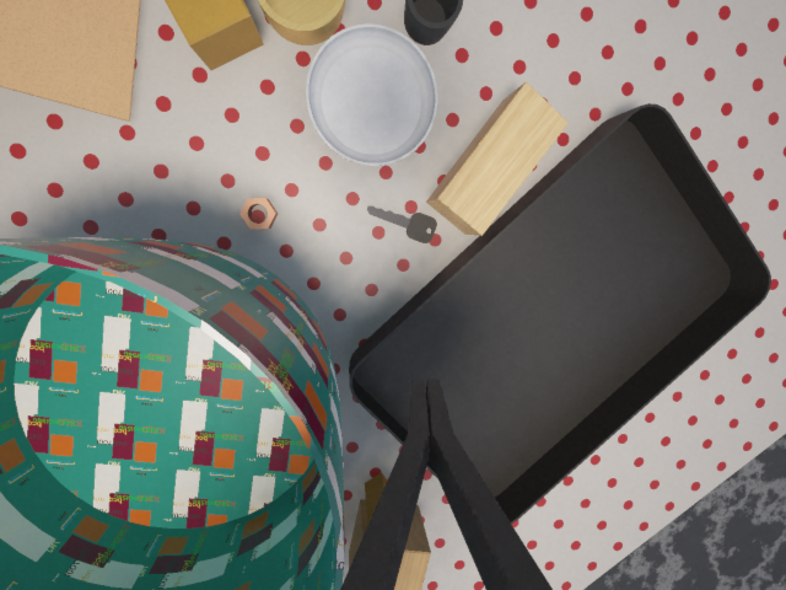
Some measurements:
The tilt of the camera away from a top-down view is 12°.
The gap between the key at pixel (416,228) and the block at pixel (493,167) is 0.005 m.
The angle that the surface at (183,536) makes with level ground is 86°.
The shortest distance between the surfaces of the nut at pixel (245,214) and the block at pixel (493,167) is 0.100 m.
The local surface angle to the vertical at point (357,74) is 90°.
